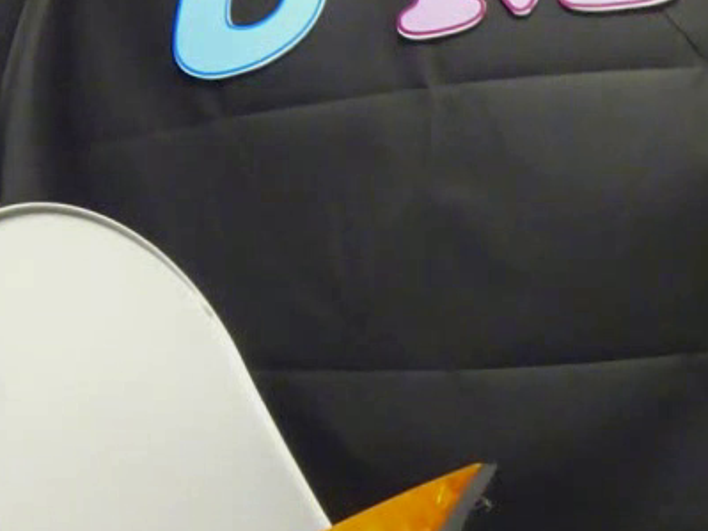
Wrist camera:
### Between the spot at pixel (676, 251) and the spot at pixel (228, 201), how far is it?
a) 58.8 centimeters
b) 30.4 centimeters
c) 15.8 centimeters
a)

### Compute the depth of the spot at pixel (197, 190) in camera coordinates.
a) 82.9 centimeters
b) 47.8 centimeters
a)

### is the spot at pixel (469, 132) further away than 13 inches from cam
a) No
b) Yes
b)

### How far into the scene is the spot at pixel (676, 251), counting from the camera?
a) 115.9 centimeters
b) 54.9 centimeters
b)

